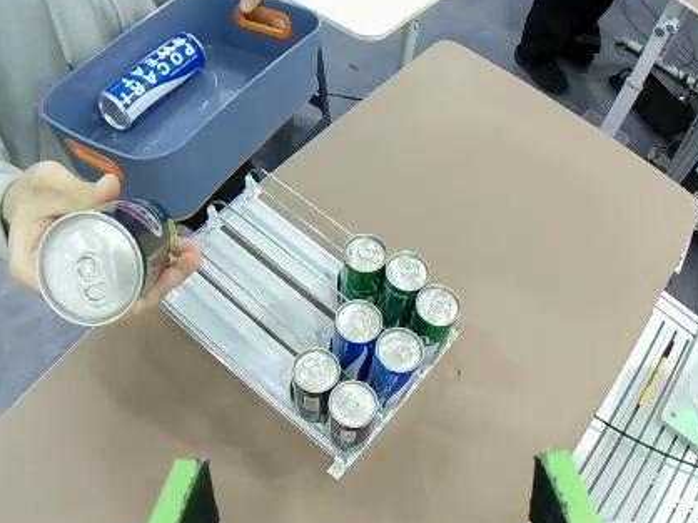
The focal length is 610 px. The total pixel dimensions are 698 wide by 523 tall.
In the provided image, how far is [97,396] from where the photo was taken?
71.8 centimetres

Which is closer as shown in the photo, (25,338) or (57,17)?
(57,17)

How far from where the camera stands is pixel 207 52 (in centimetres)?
75.4

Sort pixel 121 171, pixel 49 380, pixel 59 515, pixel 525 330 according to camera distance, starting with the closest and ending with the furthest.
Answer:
pixel 121 171, pixel 59 515, pixel 49 380, pixel 525 330

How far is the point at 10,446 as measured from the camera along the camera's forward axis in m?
0.670

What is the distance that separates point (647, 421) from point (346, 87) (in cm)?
177.5

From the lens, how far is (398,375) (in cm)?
63.1

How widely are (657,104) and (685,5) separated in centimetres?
100.5

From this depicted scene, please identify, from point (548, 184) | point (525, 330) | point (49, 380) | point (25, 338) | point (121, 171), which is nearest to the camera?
point (121, 171)

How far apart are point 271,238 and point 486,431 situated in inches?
15.70

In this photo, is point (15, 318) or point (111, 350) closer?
point (111, 350)

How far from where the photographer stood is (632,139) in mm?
2388

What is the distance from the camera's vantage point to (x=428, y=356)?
0.720m

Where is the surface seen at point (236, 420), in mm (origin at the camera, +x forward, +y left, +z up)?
(720, 141, -196)

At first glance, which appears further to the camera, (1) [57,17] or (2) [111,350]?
(2) [111,350]

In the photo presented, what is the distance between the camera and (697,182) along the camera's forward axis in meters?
1.960

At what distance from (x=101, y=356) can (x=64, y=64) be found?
375 millimetres

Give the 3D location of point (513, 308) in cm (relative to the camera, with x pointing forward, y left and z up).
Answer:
(83.1, -23.3, -6.6)

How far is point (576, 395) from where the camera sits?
0.769 metres

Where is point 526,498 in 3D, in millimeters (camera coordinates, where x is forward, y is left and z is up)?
(691, -222, -298)

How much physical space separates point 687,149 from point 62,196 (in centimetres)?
199.4

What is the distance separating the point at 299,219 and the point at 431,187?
214 millimetres

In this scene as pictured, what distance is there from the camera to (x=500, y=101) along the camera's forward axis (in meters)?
1.049
